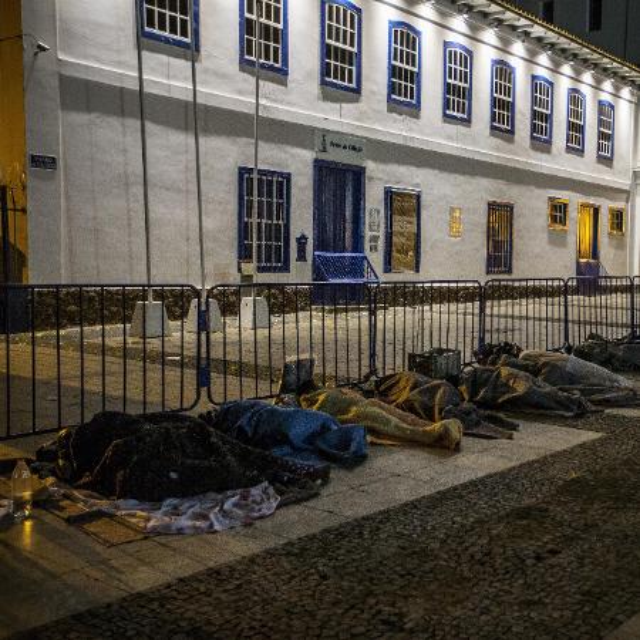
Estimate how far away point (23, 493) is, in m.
4.586
